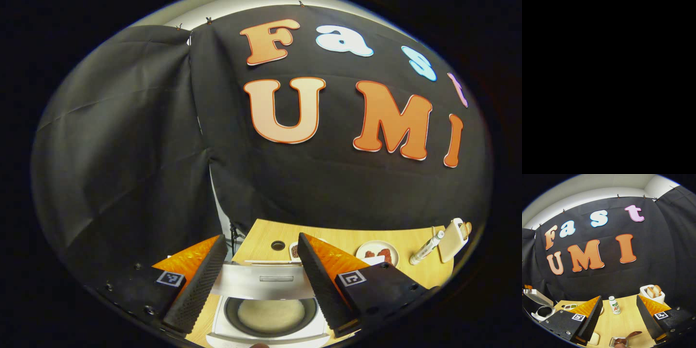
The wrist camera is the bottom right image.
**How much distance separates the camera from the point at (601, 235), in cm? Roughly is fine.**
About 71 cm.

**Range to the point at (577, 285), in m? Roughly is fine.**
Around 0.80 m.

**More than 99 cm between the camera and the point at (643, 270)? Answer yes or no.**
No.

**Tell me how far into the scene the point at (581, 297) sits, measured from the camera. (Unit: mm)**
Estimated at 825 mm.

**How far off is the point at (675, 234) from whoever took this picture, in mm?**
Close to 587 mm.

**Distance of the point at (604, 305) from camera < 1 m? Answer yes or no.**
Yes.

